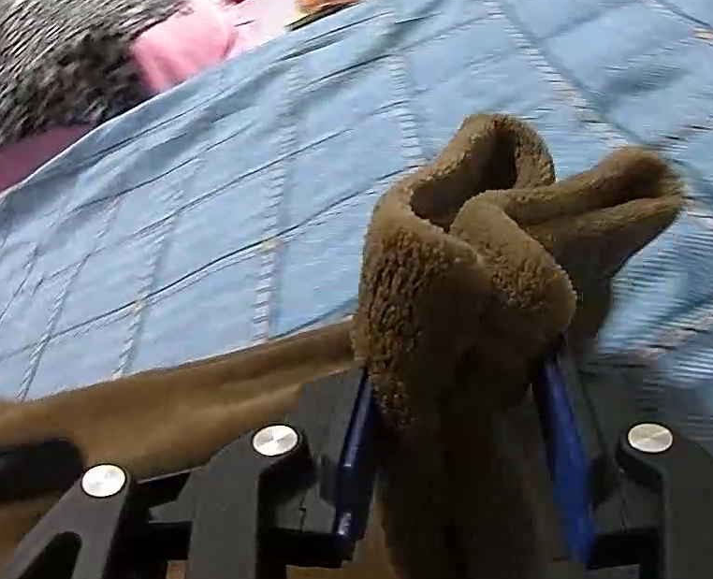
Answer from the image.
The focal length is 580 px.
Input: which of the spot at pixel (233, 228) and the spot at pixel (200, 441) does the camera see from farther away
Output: the spot at pixel (233, 228)
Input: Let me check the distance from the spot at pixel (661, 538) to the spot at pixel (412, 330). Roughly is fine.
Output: 6 centimeters
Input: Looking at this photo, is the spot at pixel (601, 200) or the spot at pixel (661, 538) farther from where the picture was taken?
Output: the spot at pixel (601, 200)
